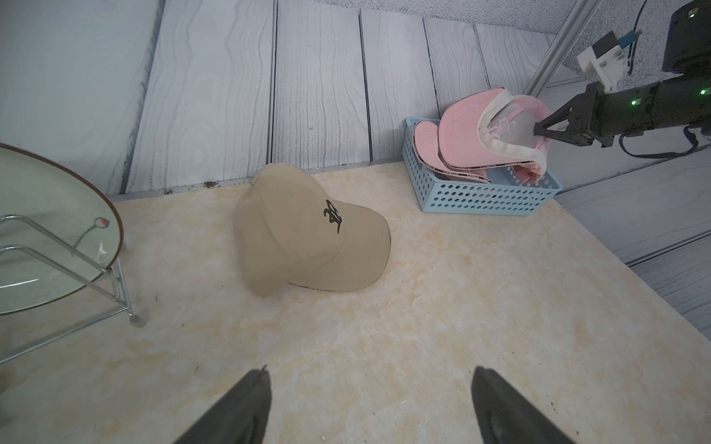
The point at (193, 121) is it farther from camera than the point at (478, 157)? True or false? False
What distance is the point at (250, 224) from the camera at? 288 millimetres
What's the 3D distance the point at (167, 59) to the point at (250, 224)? 224 millimetres
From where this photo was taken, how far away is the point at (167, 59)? 309 millimetres
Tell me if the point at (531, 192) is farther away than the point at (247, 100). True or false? True
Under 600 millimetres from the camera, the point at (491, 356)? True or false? True
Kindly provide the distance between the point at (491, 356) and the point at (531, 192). 309 millimetres
